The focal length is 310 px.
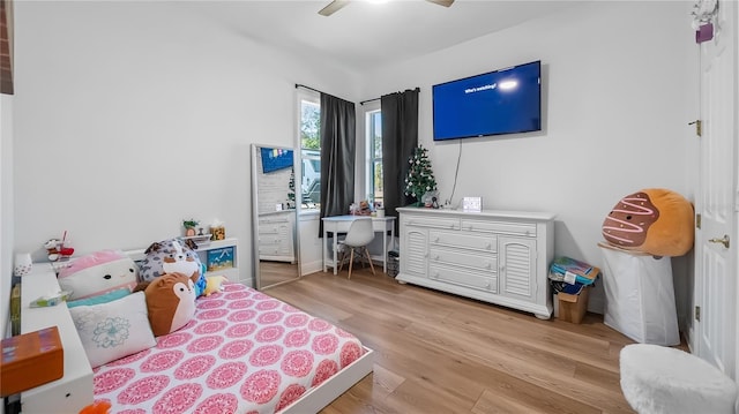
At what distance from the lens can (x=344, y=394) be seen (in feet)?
5.44

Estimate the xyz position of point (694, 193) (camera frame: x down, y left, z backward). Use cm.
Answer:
(-10, -225, -212)

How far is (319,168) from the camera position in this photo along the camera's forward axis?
4.05 meters

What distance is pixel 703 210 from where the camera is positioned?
178 centimetres

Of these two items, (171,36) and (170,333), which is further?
(171,36)

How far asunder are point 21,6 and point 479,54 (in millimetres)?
3831

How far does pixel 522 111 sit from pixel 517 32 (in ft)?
2.73

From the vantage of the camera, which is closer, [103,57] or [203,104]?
[103,57]

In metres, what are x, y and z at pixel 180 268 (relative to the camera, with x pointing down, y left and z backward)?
(0.44, 1.37, -2.22)

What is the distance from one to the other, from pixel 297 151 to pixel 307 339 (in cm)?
255

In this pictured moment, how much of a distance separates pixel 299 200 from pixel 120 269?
201 centimetres

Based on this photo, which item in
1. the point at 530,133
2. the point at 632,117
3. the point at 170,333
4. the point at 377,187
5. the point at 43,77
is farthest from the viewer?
the point at 377,187

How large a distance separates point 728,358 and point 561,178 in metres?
1.86

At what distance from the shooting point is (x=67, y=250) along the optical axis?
2.16 meters

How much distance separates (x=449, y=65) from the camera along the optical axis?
3.63 metres

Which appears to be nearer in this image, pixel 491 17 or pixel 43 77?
pixel 43 77

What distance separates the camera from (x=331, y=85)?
4172 millimetres

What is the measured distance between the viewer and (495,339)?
7.40 feet

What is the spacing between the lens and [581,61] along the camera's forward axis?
2793mm

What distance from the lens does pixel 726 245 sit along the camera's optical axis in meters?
1.36

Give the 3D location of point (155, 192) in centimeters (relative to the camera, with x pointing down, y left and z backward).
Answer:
(-13, 187, -267)

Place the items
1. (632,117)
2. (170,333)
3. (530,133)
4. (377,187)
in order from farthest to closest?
(377,187) → (530,133) → (632,117) → (170,333)

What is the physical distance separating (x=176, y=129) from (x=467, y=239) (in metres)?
2.92
